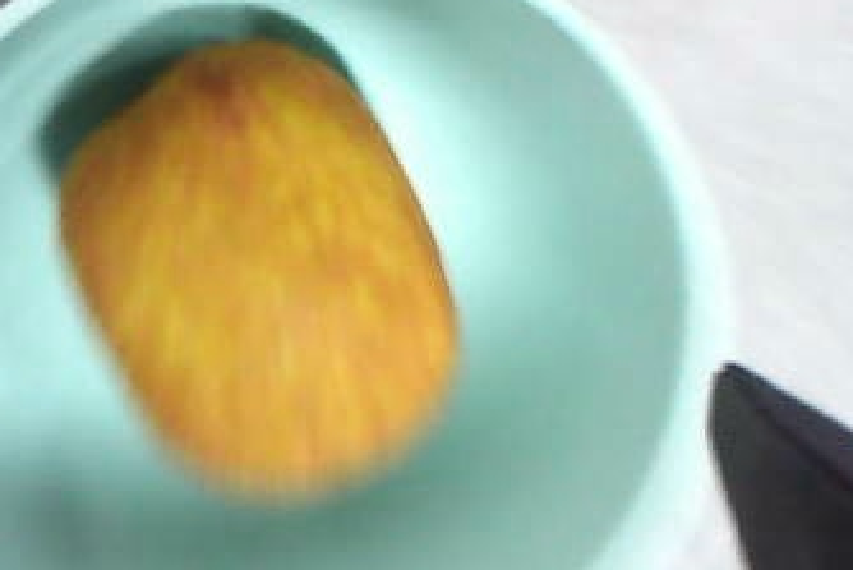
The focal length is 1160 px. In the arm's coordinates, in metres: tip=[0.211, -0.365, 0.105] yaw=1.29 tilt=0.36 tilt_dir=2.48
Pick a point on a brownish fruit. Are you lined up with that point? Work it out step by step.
Brownish fruit: at (246, 238)
Spot straight below the gripper: (289, 321)
Error right in the picture ≈ -0.007 m
Error up in the picture ≈ 0.013 m
Picture right, in the arm's axes = (cos(yaw), sin(yaw)) = (cos(1.29), sin(1.29)) = (0.277, 0.961)
Picture up, in the arm's axes = (-sin(yaw), cos(yaw)) = (-0.961, 0.277)
Move = error right × picture right + error up × picture up = -0.007 × (0.277, 0.961) + 0.013 × (-0.961, 0.277) = (-0.014, -0.003) m
Target = tip + move = (0.211, -0.365) + (-0.014, -0.003) = (0.197, -0.368) m
Length of the move = √((-0.014)² + (-0.003)²) = 0.014 m
Lined up (within 0.02 m)? 0.014 < 0.02, so yes
